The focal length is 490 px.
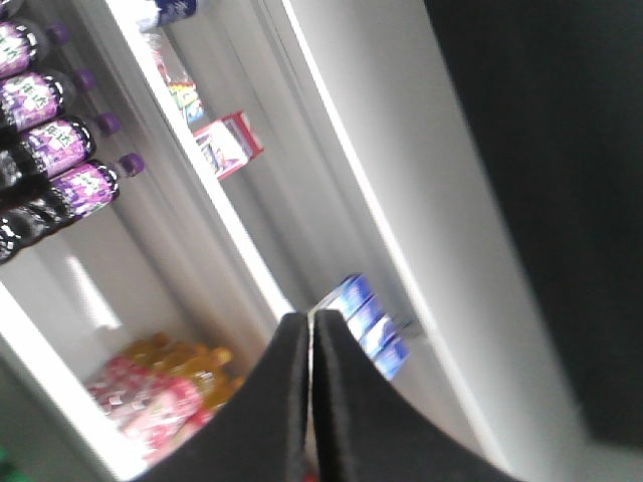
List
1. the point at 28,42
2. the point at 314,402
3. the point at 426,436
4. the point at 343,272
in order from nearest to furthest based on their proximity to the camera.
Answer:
the point at 426,436 → the point at 314,402 → the point at 28,42 → the point at 343,272

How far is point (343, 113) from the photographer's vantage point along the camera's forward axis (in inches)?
48.33

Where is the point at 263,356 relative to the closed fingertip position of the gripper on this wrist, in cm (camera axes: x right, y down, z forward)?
(-0.9, -0.5, -2.8)

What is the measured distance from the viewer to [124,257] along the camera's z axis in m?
1.04

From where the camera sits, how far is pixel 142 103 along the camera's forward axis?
0.73 metres

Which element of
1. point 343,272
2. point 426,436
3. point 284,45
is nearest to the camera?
point 426,436

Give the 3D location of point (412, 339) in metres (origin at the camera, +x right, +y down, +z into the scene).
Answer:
(0.219, 0.253, 1.051)

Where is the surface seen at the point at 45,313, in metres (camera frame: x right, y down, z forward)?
(-0.505, 0.180, 0.965)

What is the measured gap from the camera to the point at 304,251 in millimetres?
1163

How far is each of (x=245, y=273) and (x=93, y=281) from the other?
1.342 ft

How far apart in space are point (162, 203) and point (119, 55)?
9.86 inches

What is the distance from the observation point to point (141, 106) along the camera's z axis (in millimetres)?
738

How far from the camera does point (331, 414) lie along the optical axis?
3.15 inches

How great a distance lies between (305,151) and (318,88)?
134 mm

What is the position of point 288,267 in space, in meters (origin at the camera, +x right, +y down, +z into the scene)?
(-0.049, 0.117, 1.222)

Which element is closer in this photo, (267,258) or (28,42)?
(28,42)

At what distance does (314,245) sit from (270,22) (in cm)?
47.7

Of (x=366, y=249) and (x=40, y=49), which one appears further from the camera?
(x=366, y=249)

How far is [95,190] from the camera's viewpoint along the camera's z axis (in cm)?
69.9

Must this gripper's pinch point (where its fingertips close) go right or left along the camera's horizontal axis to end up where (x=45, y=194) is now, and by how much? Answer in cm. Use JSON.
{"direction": "left", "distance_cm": 33.7}

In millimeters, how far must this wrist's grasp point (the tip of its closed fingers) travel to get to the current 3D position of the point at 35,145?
625

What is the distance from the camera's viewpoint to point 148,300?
1065 millimetres

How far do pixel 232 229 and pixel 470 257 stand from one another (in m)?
0.95

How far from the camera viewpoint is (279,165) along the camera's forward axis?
1.07 meters

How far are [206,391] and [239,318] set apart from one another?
0.14 meters

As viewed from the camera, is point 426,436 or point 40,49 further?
point 40,49

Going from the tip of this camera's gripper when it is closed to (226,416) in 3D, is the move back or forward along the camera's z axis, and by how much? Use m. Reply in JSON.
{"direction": "back", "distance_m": 0.045}
